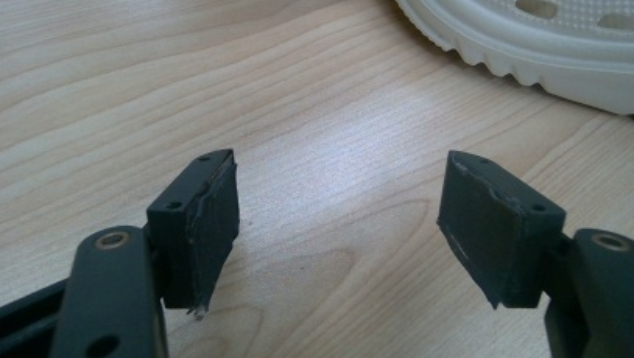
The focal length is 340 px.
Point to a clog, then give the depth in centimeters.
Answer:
(550, 39), 16.1 centimeters

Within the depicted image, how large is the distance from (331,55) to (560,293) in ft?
0.455

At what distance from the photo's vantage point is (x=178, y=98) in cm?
14.2

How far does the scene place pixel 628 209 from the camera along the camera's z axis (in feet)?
0.501

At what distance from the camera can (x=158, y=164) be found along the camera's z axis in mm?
127

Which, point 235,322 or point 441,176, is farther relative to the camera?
point 441,176

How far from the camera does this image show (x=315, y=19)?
17.9cm

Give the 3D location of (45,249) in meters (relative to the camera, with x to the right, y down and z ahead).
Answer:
(-0.087, 0.023, 0.108)

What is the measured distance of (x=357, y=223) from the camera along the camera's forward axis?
0.129 metres

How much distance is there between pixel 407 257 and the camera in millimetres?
126

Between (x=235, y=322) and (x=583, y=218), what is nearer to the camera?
(x=235, y=322)

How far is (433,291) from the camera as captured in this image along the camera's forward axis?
0.121 meters

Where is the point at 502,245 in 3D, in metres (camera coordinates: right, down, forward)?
(0.041, 0.015, 0.074)

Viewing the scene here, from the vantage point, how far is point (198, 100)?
14.3cm

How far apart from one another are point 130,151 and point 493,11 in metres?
0.176

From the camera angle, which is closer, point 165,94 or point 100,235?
point 100,235

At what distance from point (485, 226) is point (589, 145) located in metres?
0.133
